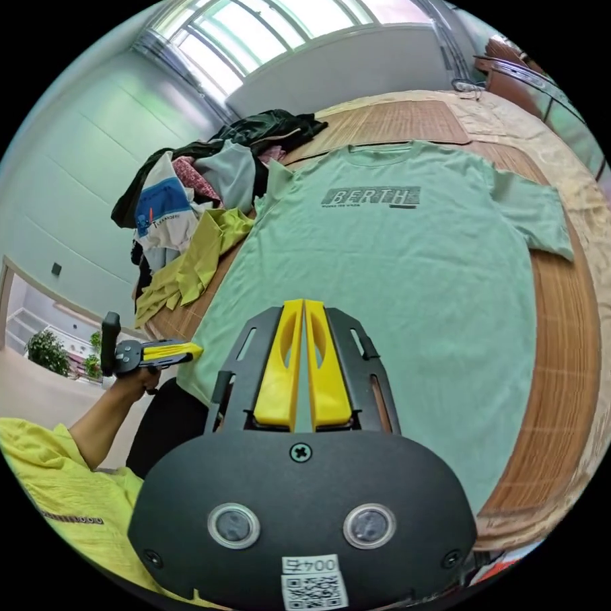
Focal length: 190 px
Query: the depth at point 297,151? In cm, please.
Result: 86.8 centimetres
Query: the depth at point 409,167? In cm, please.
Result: 43.9 centimetres
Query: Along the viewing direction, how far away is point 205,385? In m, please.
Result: 0.437 metres
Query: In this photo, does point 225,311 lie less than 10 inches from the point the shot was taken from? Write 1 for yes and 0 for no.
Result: 0
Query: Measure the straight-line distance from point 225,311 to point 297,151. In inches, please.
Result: 38.3 inches
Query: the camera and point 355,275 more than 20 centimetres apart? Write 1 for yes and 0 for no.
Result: 1
